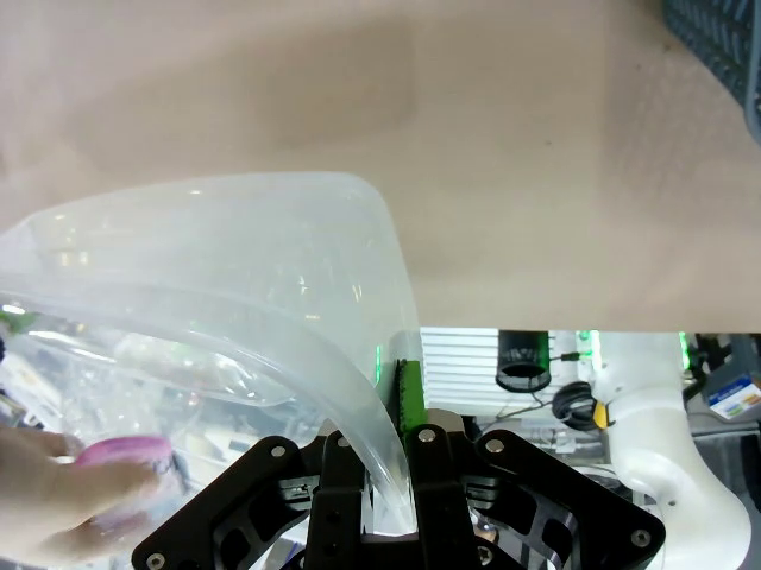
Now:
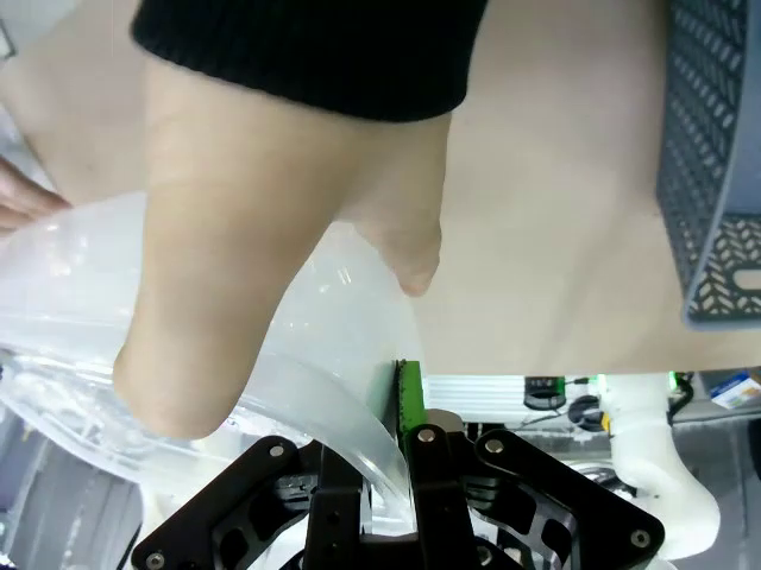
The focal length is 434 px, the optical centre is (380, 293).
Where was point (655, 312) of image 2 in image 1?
[675, 225]
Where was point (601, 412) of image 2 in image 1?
[593, 403]
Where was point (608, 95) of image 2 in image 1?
out of view
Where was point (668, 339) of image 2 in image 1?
[691, 274]
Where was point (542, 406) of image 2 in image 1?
[521, 388]
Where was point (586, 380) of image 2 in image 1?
[576, 356]
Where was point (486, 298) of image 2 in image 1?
[433, 186]
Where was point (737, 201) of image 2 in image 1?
out of view
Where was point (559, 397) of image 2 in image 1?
[542, 375]
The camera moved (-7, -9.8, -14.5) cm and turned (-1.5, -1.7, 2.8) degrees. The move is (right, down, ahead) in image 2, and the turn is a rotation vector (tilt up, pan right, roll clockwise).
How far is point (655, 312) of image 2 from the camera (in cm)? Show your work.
Match in image 1: (675, 225)
Lens distortion: too large to triangulate
Estimated depth ~ 43.2 cm
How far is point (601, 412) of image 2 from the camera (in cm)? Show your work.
Match in image 1: (593, 403)
Lens distortion: too large to triangulate
Estimated depth ~ 87.2 cm
